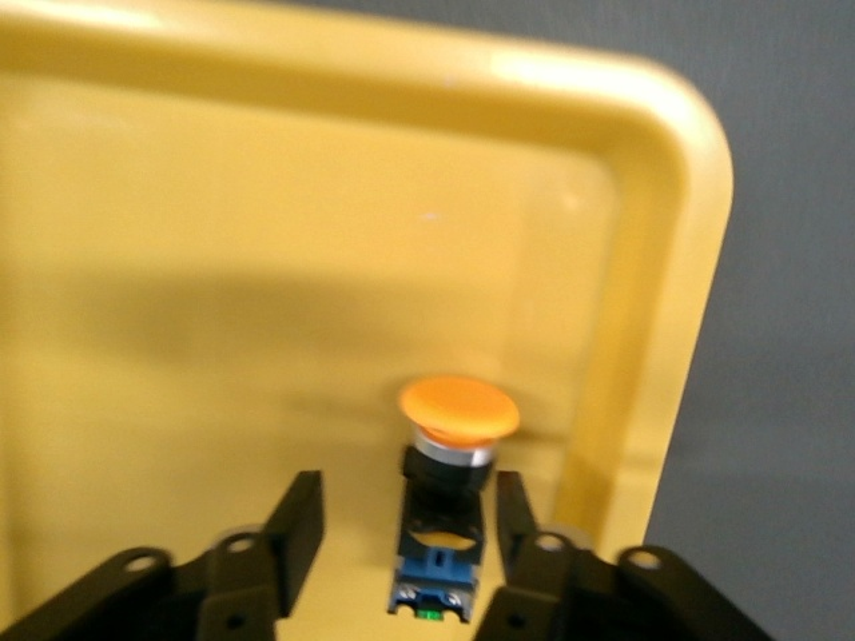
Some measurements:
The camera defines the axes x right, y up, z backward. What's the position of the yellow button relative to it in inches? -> 0.3, -1.1, -6.4
